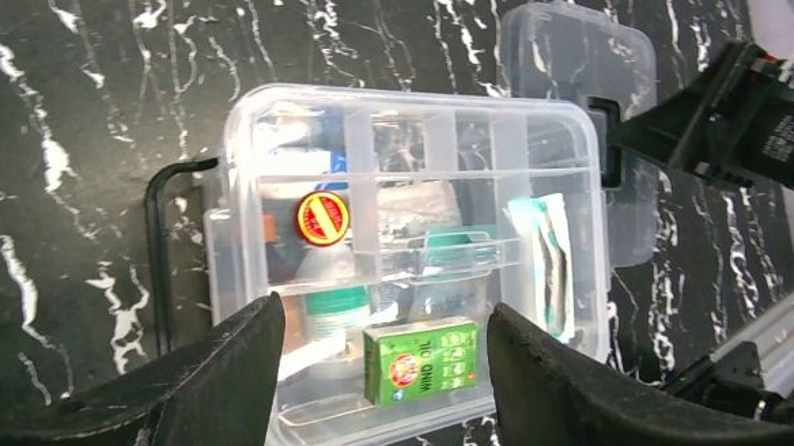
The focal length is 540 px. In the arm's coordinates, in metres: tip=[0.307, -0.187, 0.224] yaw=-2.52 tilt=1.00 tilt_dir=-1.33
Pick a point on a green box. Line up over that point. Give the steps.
Green box: pixel (427, 358)
Where the gripper would land: (219, 281)
Error right in the image ≈ 0.069 m
Error up in the image ≈ -0.032 m
Image right, in the arm's axes = (cos(yaw), sin(yaw)) = (cos(-2.52), sin(-2.52)) = (-0.813, -0.582)
Image up, in the arm's axes = (-sin(yaw), cos(yaw)) = (0.582, -0.813)
Move = error right × image right + error up × image up = 0.069 × (-0.813, -0.582) + (-0.032) × (0.582, -0.813) = (-0.075, -0.014) m
New position = tip + move = (0.307, -0.187) + (-0.075, -0.014) = (0.232, -0.201) m
Length of the move = √((-0.075)² + (-0.014)²) = 0.076 m
Lined up before the move (within 0.02 m)? 0.076 ≥ 0.02, so no
